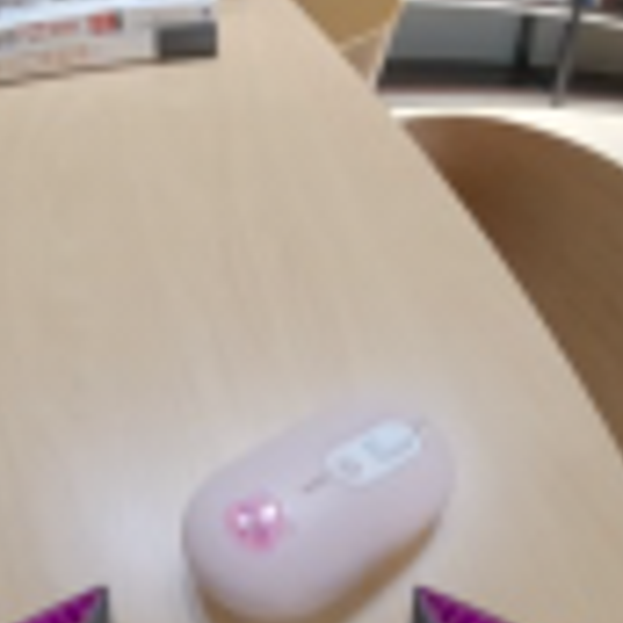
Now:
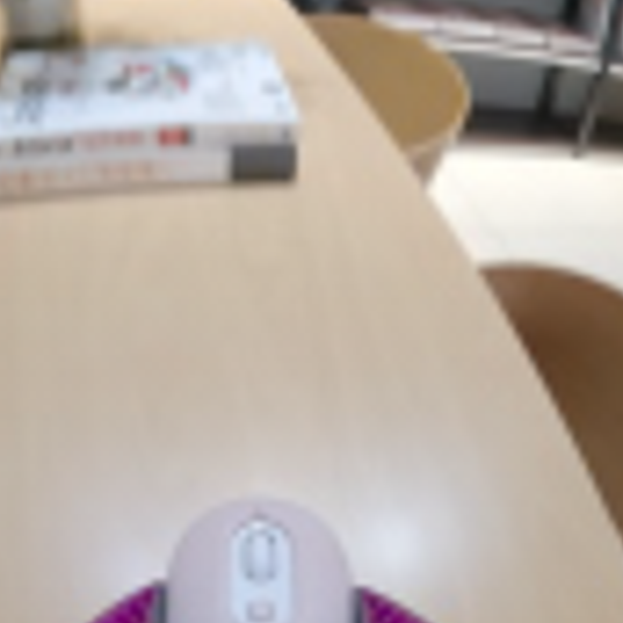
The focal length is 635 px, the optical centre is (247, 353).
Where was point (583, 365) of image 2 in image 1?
[515, 211]
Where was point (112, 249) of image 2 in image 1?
[46, 113]
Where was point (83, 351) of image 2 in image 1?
[10, 180]
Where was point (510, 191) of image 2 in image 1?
hidden
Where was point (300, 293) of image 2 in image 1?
[211, 127]
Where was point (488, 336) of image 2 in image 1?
[392, 151]
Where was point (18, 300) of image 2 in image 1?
out of view
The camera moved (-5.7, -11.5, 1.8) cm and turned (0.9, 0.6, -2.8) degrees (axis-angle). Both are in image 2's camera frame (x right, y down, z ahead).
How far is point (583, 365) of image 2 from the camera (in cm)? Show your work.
Same point in image 1: (515, 211)
Lens distortion: too large to triangulate
Depth ~ 49.5 cm
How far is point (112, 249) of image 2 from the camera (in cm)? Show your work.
Same point in image 1: (46, 113)
Lens distortion: too large to triangulate
Depth ~ 43.9 cm
